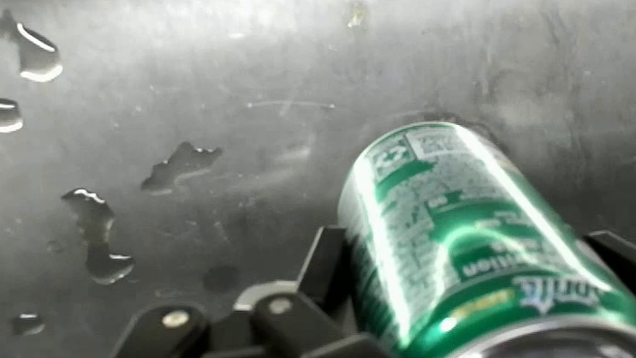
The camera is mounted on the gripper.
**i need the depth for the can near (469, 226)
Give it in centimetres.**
~12.9 centimeters.

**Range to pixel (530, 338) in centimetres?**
~10.5 centimeters.

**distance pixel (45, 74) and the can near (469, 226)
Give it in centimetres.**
~14.3 centimeters.

